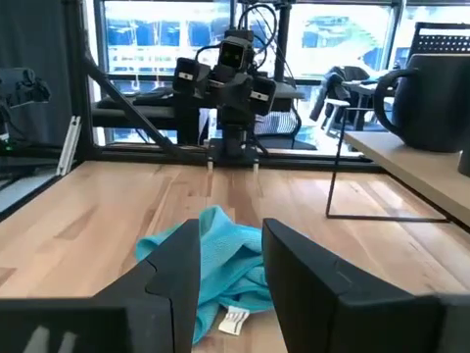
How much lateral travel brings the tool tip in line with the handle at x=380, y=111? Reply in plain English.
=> I'd say 0.214 m right.
